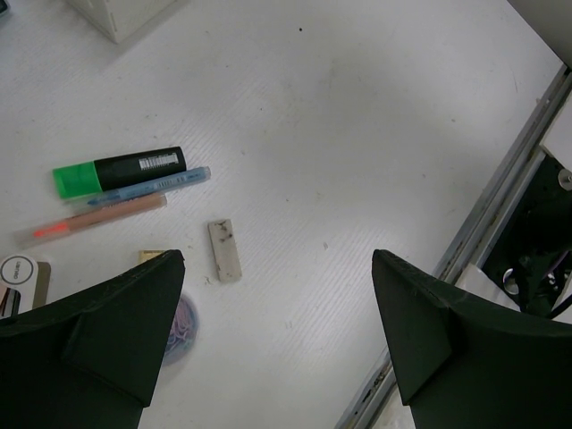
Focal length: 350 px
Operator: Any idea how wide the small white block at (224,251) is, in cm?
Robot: Probably around 2.1 cm.
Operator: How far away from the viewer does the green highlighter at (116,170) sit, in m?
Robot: It's 0.295 m away.
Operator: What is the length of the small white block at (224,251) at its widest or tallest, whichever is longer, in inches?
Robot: I make the small white block at (224,251) about 2.3 in.
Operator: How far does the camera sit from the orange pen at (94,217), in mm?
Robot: It's 290 mm away.
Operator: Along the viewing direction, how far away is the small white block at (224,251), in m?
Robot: 0.315 m from the camera.
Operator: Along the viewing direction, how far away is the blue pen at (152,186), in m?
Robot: Roughly 0.306 m.
